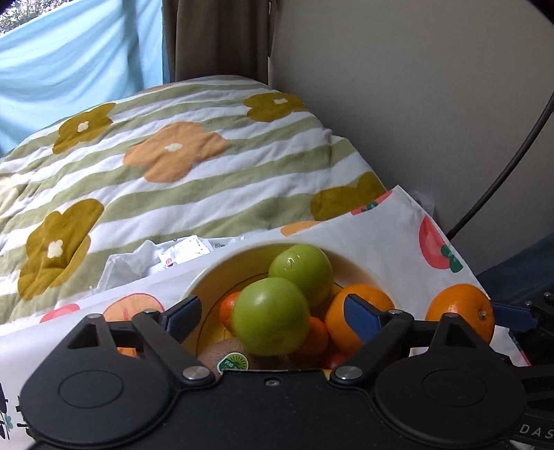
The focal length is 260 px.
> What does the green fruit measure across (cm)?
5.3
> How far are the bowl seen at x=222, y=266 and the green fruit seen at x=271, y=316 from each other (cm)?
7.9
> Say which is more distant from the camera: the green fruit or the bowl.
bowl
